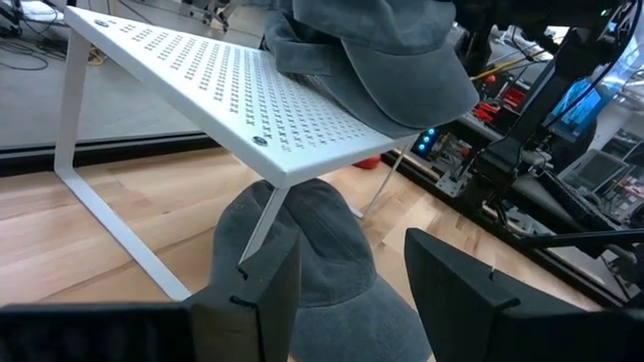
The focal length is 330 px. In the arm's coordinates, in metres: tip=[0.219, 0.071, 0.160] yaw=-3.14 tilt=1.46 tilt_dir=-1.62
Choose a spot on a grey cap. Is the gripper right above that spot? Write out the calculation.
Grey cap: at (358, 325)
Spot straight below the gripper: below the picture
Gap right in the picture ~ 0.079 m
Gap up in the picture ~ 0.089 m
Picture right, in the arm's axes = (cos(yaw), sin(yaw)) = (cos(-3.14), sin(-3.14)) = (-1.000, -0.002)
Picture up, in the arm's axes = (-sin(yaw), cos(yaw)) = (0.002, -1.000)
Move = gap right * picture right + gap up * picture up = 0.079 * (-1.000, -0.002) + 0.089 * (0.002, -1.000) = (-0.079, -0.089) m
Target = tip + move = (0.219, 0.071) + (-0.079, -0.089) = (0.140, -0.018) m
Distance to move = sqrt((-0.079)**2 + (-0.089)**2) = 0.119 m
Lined up (within 0.02 m)? 0.119 >= 0.02, so no
